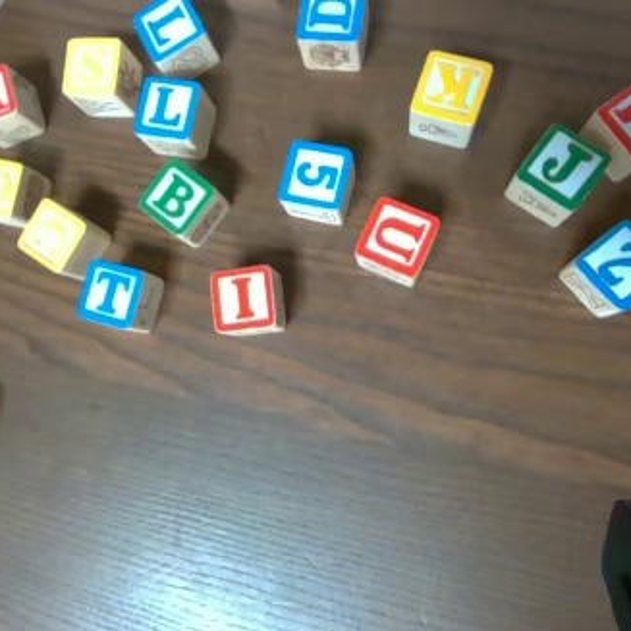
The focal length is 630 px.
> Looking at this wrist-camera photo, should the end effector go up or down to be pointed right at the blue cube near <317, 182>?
Up.
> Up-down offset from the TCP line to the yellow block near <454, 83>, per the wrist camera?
6.1 cm up.
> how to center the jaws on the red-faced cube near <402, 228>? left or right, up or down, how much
6.0 cm right, 0.1 cm up.
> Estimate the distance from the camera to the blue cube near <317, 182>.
29.3 cm.
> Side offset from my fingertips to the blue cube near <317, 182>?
2.3 cm right.
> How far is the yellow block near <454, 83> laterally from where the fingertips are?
8.4 cm right.
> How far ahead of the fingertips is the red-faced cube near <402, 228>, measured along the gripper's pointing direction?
20.8 cm.
